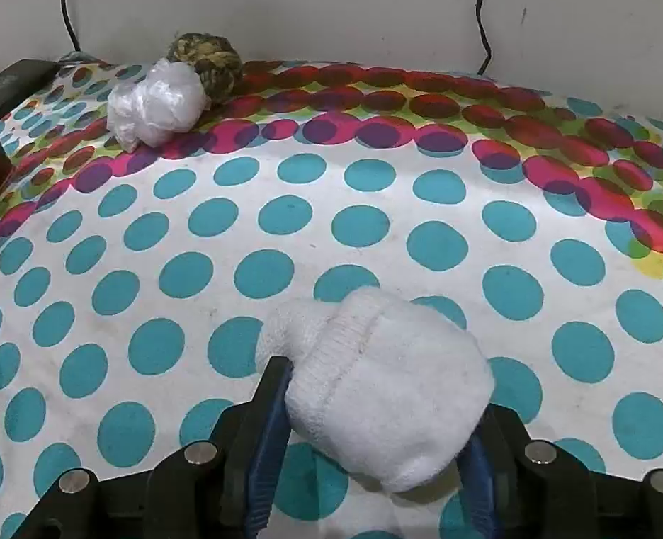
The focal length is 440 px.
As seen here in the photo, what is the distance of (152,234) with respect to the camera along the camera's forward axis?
7.68 inches

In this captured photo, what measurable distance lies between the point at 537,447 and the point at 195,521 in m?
0.066

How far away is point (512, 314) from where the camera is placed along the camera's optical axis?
145mm

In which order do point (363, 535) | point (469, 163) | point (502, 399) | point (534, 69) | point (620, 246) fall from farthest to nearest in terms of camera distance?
1. point (534, 69)
2. point (469, 163)
3. point (620, 246)
4. point (502, 399)
5. point (363, 535)

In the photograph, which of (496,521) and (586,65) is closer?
(496,521)

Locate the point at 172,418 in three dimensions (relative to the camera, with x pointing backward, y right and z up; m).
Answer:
(-0.135, -0.054, -0.050)

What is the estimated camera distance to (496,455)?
0.077 meters

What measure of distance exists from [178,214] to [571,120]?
0.226 meters

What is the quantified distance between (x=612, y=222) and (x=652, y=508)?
14.8cm

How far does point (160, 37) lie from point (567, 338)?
1.252ft

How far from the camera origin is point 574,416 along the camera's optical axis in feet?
0.386

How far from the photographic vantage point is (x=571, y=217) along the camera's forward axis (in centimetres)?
17.1

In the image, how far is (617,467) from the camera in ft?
0.340

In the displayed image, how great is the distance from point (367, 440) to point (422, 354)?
23 mm

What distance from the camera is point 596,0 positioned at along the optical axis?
0.621 feet

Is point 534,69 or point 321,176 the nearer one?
point 321,176

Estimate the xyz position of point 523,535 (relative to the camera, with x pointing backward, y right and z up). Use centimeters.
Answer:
(-6.3, 3.4, -4.9)

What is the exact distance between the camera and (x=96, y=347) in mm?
157

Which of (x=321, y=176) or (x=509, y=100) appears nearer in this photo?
(x=321, y=176)

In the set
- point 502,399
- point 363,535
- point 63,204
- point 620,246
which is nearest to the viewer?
point 363,535

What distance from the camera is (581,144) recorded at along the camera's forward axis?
0.206 metres

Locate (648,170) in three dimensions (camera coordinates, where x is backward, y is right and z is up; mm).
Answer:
(-187, 171, 54)

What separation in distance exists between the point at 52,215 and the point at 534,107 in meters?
0.294
